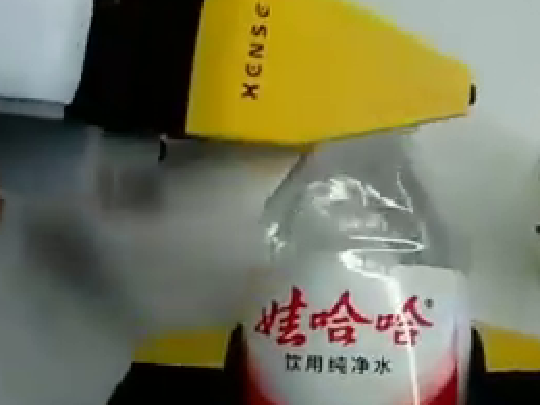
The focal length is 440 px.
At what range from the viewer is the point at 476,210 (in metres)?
0.14

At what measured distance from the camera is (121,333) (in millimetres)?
145

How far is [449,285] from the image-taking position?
0.08 m

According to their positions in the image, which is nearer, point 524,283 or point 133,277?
point 524,283

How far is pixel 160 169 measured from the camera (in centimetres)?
16.5

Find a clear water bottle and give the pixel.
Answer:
[341, 349]

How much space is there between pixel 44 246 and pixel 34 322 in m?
0.03

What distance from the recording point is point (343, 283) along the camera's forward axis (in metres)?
0.08

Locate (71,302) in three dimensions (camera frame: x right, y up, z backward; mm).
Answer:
(-76, -39, -153)

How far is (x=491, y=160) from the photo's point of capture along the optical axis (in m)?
0.14

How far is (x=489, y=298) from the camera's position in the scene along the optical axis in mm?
125

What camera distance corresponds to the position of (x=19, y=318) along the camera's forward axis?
0.15 m

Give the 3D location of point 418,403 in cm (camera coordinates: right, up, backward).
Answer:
(2.6, -3.9, -7.3)

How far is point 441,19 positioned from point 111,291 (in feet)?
0.57

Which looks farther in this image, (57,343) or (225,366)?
(57,343)

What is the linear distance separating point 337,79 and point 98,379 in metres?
0.13

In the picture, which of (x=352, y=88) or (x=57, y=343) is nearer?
(x=352, y=88)

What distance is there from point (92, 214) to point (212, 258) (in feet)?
0.18
